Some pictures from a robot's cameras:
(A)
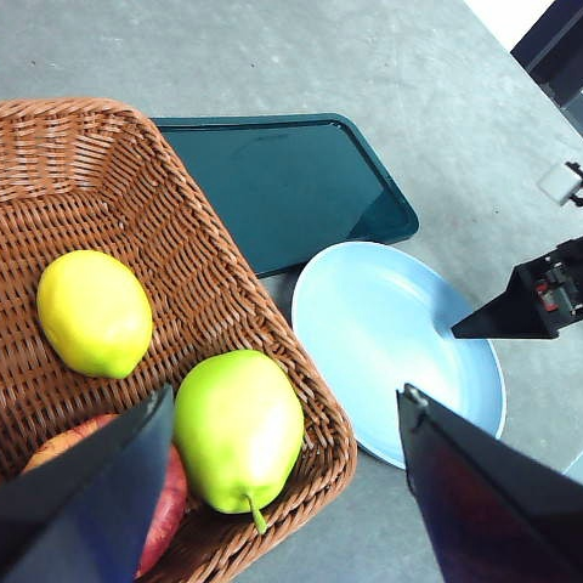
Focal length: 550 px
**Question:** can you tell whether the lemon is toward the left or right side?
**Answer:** left

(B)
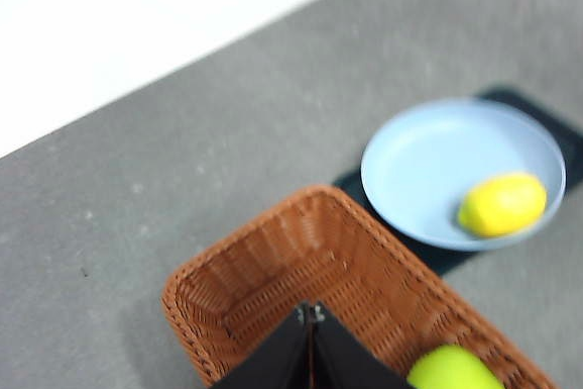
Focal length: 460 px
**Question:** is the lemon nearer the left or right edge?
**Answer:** right

